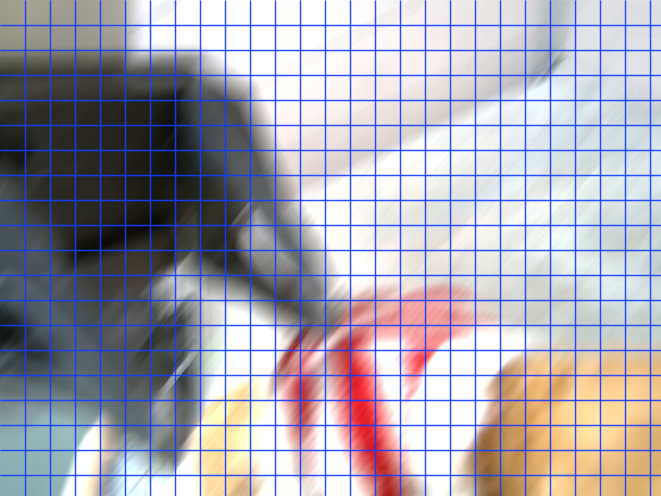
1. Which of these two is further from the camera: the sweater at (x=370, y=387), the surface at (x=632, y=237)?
surface at (x=632, y=237)
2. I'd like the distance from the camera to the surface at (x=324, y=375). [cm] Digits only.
9.2
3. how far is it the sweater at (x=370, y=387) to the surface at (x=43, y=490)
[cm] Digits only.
52.0
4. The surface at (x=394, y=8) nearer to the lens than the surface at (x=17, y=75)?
nope
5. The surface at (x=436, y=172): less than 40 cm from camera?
nope
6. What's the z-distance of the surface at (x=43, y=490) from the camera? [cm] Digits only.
37.2
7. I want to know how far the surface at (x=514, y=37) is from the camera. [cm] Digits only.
66.7
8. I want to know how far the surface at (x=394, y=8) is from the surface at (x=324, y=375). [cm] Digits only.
63.6
